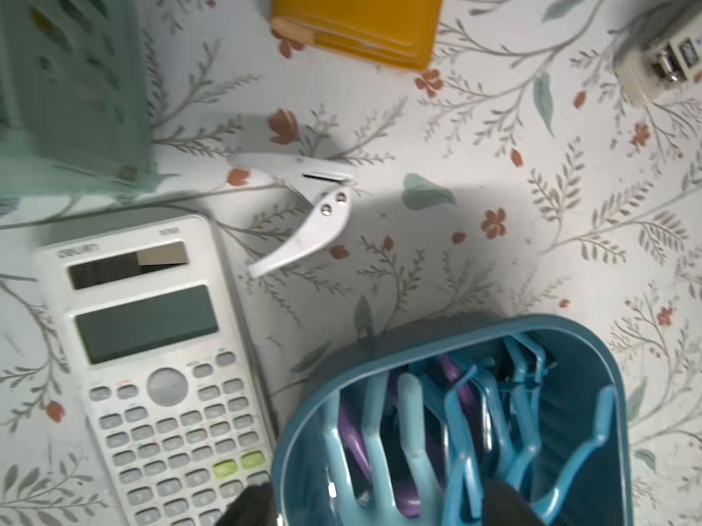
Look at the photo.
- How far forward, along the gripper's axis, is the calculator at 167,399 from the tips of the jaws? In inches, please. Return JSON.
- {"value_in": 2.9}
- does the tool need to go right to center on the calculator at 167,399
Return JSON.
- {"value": false}
